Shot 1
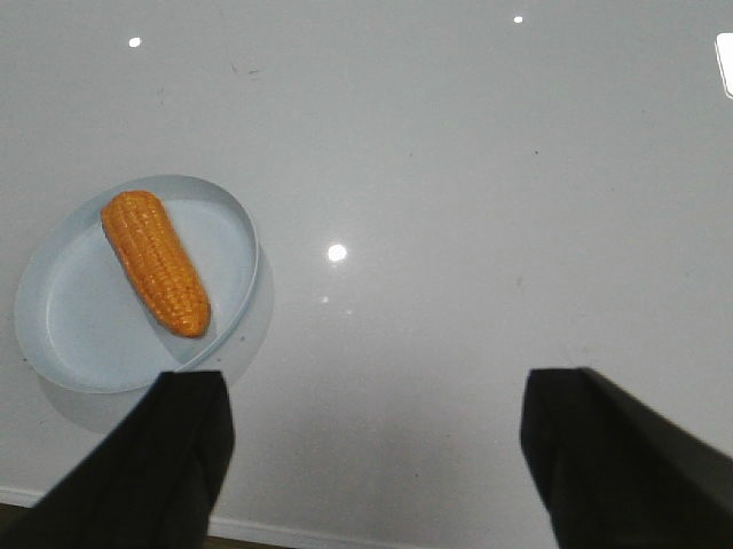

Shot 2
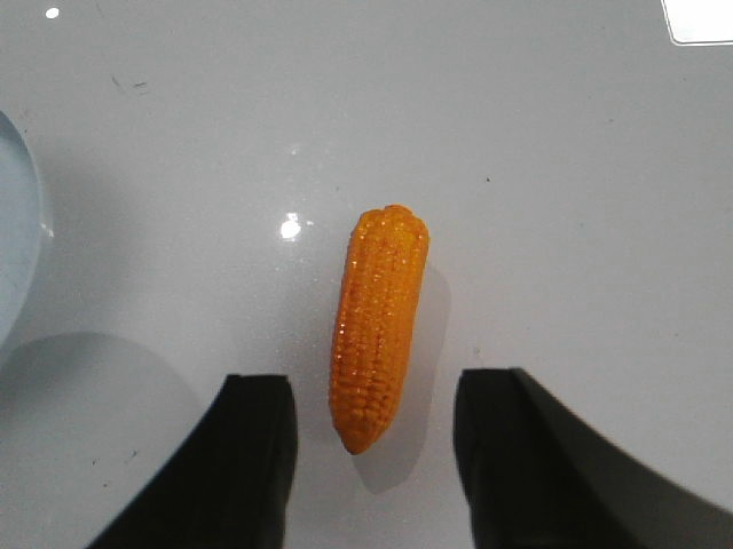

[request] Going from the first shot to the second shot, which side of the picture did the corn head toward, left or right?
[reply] right
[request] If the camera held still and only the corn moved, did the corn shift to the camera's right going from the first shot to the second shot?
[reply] yes
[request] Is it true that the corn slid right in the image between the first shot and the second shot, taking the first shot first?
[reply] yes
